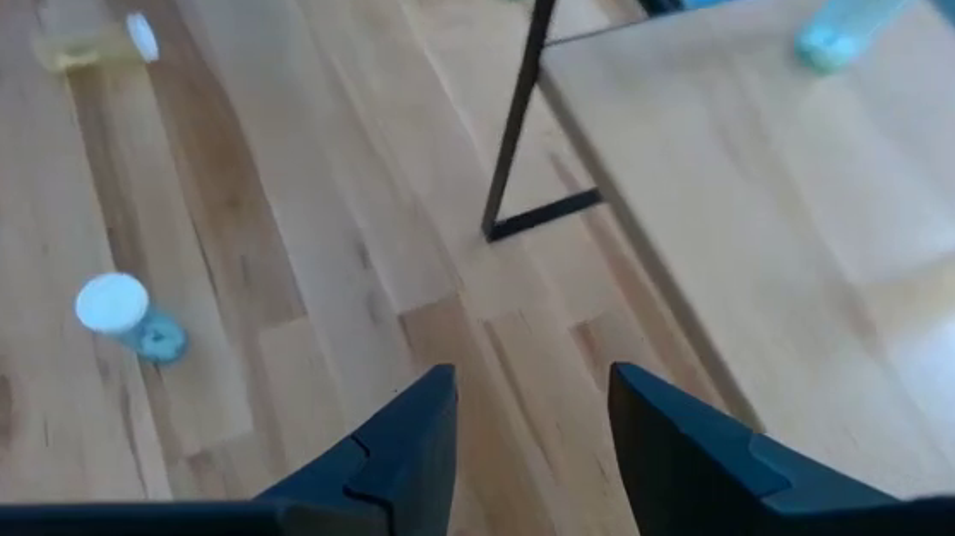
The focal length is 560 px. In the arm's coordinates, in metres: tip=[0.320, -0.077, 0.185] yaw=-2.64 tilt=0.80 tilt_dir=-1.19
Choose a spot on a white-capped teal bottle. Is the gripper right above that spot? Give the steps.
White-capped teal bottle: at (120, 315)
Going straight down, the gripper lands at: (464, 485)
Error right in the image ~ -0.155 m
Error up in the image ~ 0.060 m
Image right, in the arm's axes = (cos(yaw), sin(yaw)) = (cos(-2.64), sin(-2.64)) = (-0.877, -0.481)
Image up, in the arm's axes = (-sin(yaw), cos(yaw)) = (0.481, -0.877)
Move = error right * image right + error up * image up = -0.155 * (-0.877, -0.481) + 0.060 * (0.481, -0.877) = (0.165, 0.022) m
New position = tip + move = (0.320, -0.077) + (0.165, 0.022) = (0.485, -0.055) m
Distance to move = sqrt(0.165**2 + 0.022**2) = 0.166 m
Lined up (within 0.02 m)? 0.166 >= 0.02, so no
